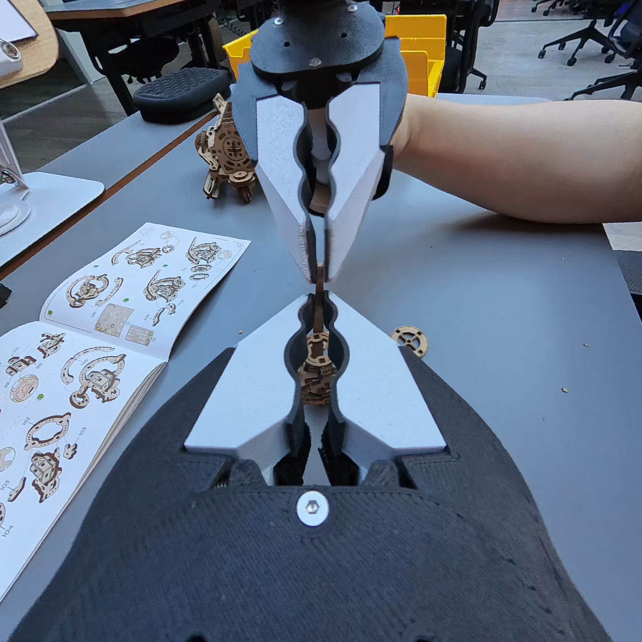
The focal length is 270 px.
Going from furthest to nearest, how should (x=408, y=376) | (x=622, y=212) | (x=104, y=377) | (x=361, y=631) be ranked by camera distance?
(x=622, y=212) → (x=104, y=377) → (x=408, y=376) → (x=361, y=631)

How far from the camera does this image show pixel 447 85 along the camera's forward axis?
1.522 meters

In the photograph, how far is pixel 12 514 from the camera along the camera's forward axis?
0.159m

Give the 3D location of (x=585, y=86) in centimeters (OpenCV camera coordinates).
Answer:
(231.9, -205.8, 236.3)

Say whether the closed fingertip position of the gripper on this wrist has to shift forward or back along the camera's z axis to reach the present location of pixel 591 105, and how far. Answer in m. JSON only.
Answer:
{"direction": "forward", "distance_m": 0.076}

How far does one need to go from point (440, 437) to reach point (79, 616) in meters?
0.071

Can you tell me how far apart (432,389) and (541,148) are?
27.2cm

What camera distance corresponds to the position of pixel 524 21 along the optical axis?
388.8 centimetres

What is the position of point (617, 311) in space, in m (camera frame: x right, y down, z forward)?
(0.242, -0.008, 0.220)

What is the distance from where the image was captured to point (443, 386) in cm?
8.0

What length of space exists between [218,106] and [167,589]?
402mm

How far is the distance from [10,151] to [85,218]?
11.1 cm

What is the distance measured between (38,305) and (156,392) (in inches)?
6.73

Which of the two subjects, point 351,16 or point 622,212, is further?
point 622,212

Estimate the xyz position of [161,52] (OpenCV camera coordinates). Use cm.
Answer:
(-119.7, -201.6, 202.4)

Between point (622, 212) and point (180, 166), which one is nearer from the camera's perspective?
point (622, 212)

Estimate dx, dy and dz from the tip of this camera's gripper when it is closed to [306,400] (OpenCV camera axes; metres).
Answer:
(-0.009, 0.067, 0.025)

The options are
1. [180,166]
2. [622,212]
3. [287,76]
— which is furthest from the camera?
[180,166]

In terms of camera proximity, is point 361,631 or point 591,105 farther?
point 591,105

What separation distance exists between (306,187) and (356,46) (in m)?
0.080

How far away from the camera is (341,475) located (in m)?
0.164

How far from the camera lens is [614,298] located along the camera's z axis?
22.7cm

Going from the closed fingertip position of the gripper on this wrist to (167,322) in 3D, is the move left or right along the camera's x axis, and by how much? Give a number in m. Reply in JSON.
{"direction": "left", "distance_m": 0.128}

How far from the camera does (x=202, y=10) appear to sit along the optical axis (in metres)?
1.943

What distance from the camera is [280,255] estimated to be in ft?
0.914

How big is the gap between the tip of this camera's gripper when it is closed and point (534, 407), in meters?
0.164

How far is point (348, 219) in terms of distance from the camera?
0.120 metres
